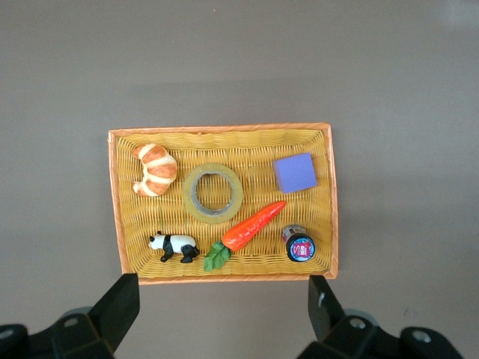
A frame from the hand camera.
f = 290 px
[request] Would turning the camera right swing it away from or toward the croissant?
[reply] Away from
[request] From the camera's perspective, if the gripper moves sideways to knock the tape aside, is the gripper side farthest from the tape its left or right?
[reply] Right
